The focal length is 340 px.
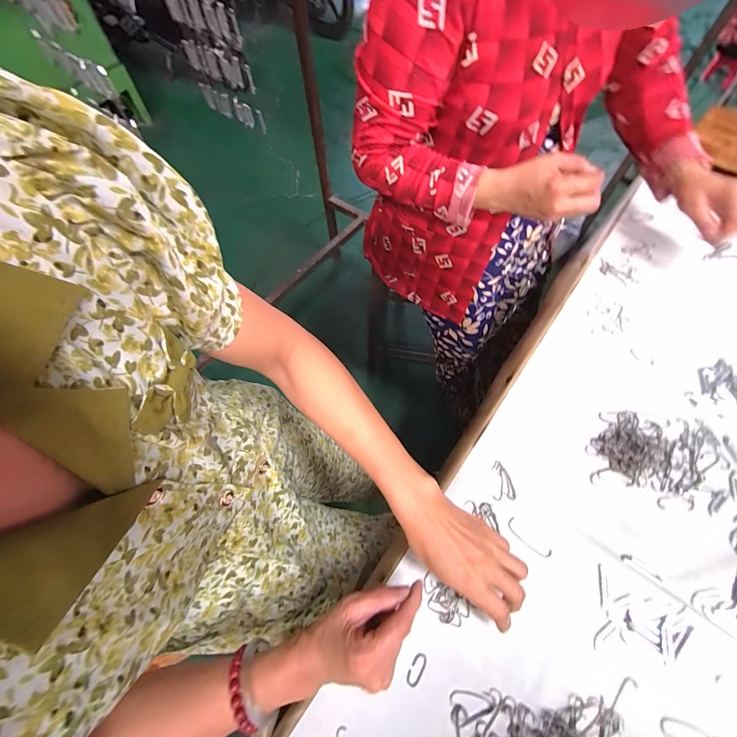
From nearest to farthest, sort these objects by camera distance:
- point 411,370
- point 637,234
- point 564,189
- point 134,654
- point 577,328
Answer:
point 134,654, point 564,189, point 577,328, point 637,234, point 411,370

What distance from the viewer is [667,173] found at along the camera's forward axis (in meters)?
0.547

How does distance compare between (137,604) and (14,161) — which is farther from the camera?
(137,604)

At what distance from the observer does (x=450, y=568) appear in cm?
30.9

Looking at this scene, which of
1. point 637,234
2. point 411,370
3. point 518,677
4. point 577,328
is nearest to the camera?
point 518,677

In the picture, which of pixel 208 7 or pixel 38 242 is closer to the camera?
pixel 38 242

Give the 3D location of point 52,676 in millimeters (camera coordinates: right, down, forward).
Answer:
(-169, 165, 183)

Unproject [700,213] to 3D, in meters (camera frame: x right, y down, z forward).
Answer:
(0.502, -0.235, 0.518)

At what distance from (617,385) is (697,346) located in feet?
0.494

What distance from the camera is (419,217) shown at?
2.059 feet

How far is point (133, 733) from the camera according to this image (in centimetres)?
27.2

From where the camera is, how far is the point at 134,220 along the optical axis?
187 mm

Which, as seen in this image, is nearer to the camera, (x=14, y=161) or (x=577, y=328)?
(x=14, y=161)

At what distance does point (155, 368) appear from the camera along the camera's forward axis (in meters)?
0.244

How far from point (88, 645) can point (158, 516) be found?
76 mm

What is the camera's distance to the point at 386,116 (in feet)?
1.462

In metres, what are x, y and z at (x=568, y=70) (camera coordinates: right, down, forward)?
(0.269, -0.401, 0.460)

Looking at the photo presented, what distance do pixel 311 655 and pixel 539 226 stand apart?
2.338ft

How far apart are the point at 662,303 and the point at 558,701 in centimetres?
55.3

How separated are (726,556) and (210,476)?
1.860 feet

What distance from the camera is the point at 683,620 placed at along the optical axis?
1.179ft

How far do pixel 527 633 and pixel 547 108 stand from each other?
0.647 m

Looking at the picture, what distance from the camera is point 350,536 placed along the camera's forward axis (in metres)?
0.520
